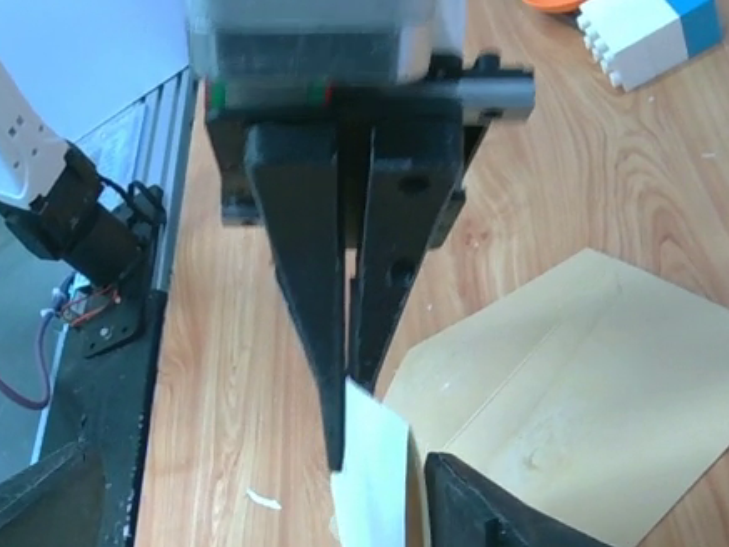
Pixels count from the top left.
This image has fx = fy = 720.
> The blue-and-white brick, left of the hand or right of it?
I'd say right.
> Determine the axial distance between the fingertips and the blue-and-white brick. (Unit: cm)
That'd be 35.2cm.
